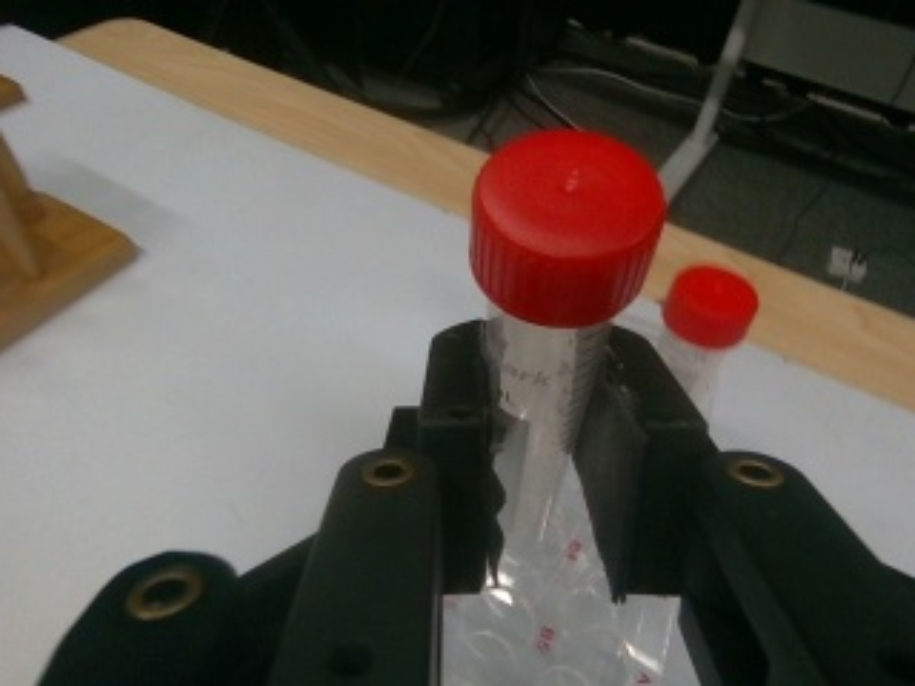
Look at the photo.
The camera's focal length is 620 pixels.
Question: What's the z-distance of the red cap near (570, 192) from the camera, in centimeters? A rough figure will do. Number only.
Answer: 5

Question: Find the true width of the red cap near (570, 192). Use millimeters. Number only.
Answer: 16

